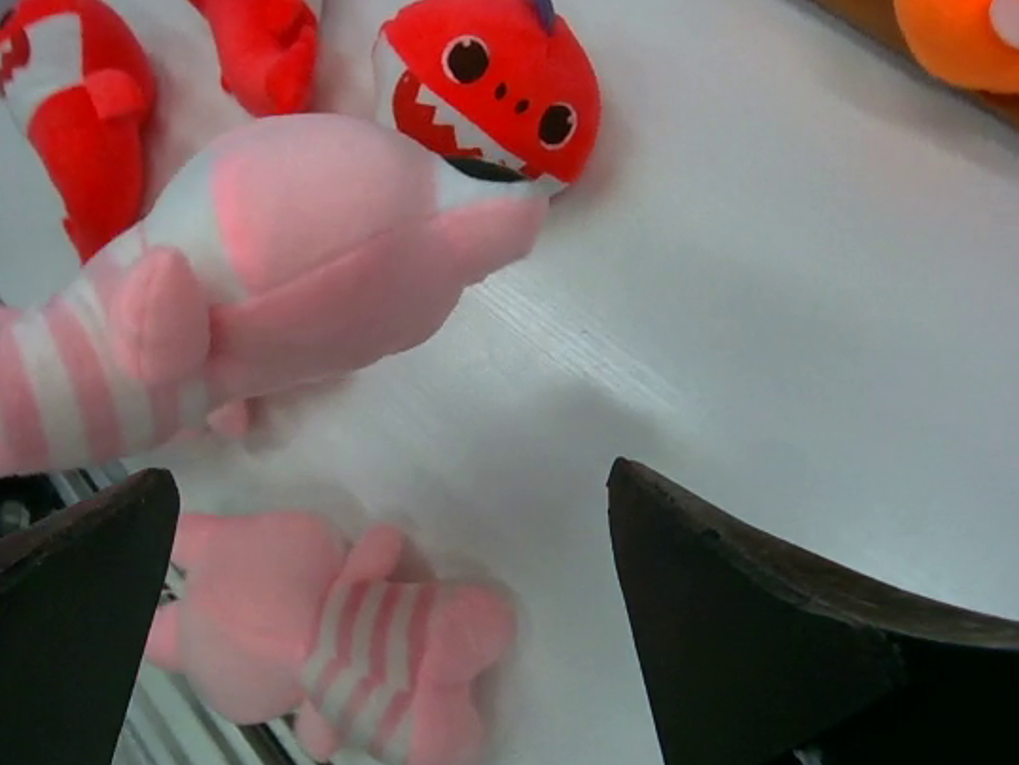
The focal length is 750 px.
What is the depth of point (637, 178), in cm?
42.7
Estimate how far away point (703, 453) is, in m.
0.383
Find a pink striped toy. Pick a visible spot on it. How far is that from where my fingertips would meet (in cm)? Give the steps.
Where the fingertips would meet: pixel (390, 481), depth ≈ 14.9 cm
Pink striped toy: pixel (288, 623), depth ≈ 37.1 cm
Forward = object depth - fingertip depth = 37.1 - 14.9 = 22.2 cm
Right of the fingertips ≈ -5.8 cm
Down from the fingertips ≈ 10.0 cm
Distance = √(forward² + right² + down²) = √(22.2² + (-5.8)² + 10.0²) = 25.0 cm
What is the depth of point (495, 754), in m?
0.390
